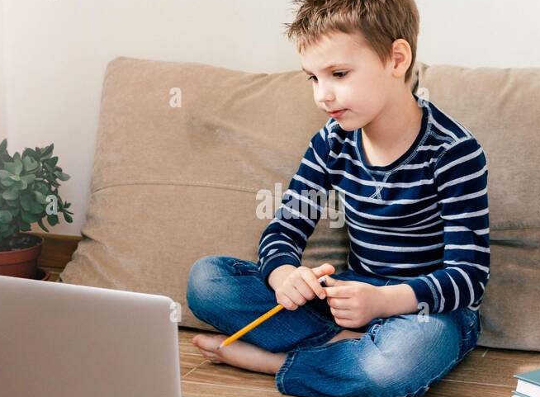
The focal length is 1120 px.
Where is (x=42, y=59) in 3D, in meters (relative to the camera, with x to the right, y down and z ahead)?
(-0.49, -0.30, 2.44)

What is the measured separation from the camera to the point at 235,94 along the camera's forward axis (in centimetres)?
214

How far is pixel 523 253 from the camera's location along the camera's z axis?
1.94m

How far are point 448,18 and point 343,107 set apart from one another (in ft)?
1.64

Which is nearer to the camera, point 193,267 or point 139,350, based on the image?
point 139,350

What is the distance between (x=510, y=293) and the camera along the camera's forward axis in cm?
194

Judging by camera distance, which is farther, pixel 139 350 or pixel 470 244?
pixel 470 244

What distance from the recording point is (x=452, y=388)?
5.83 ft

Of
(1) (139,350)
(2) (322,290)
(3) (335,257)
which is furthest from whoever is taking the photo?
(3) (335,257)

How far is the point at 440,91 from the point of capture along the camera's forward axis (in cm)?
200

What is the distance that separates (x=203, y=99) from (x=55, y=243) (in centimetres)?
54

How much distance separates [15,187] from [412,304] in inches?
34.5

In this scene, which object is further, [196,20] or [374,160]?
[196,20]

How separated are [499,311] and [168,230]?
0.64 m

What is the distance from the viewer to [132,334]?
1394 mm

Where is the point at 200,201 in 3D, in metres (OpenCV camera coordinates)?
(-0.13, 0.01, 2.11)

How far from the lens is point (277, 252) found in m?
1.86

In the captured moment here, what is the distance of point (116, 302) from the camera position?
139cm

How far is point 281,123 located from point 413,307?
52 cm

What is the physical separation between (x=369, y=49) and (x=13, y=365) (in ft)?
2.29

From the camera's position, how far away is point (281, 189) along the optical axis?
2.07 m

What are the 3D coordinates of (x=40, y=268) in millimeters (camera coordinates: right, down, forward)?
(-500, 153, 2442)

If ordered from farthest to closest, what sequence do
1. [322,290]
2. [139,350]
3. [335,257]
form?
[335,257] > [322,290] > [139,350]
